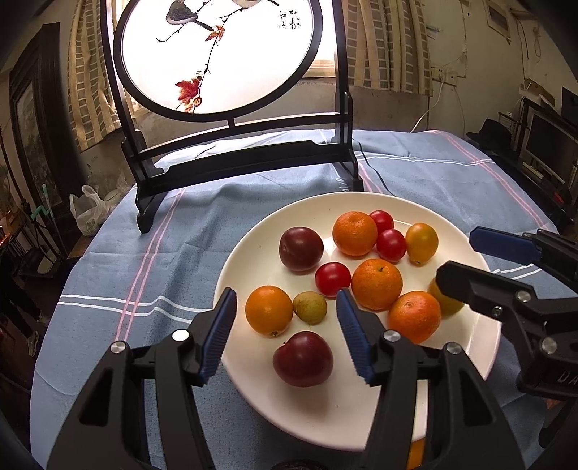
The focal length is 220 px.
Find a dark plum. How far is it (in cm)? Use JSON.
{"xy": [302, 359], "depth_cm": 12.0}
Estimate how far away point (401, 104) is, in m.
0.82
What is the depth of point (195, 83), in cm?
23.6
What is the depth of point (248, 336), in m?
0.16
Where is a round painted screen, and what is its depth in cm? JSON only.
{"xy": [217, 54], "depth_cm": 21.4}
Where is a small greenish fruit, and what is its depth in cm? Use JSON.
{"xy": [310, 307], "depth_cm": 16.4}
